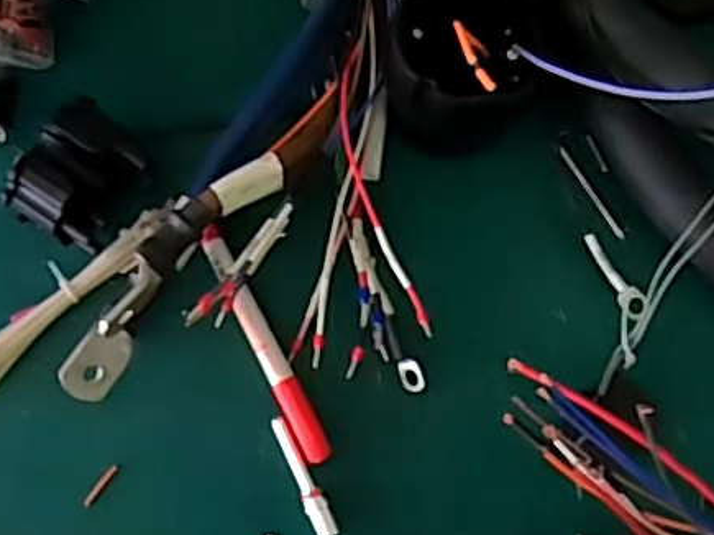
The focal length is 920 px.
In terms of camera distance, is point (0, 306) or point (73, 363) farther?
point (0, 306)

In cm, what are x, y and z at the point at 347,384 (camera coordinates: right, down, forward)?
(-0.5, 5.5, 42.8)

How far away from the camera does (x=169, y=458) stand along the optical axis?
419mm

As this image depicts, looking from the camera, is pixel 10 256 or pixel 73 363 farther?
pixel 10 256

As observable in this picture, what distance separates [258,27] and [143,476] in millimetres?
241

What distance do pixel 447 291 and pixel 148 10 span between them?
21.3 centimetres

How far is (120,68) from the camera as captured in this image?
1.538 feet

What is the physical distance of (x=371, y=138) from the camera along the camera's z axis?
442 millimetres

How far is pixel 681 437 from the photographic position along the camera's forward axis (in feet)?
1.416

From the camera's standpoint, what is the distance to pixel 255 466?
41.5 centimetres

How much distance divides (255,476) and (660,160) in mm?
239

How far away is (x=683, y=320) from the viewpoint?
0.436 m

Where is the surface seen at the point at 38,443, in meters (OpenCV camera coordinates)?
(-0.147, 0.081, 0.421)

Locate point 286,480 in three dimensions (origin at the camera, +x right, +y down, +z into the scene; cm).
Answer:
(-3.2, 9.5, 41.1)

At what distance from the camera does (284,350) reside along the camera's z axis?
42.9cm

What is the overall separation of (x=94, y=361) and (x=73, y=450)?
0.047 meters

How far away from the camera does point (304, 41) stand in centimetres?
43.4

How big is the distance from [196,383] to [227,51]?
0.180 meters

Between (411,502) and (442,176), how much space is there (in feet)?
0.513

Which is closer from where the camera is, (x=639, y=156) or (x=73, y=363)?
(x=73, y=363)

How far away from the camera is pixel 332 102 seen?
0.424 meters
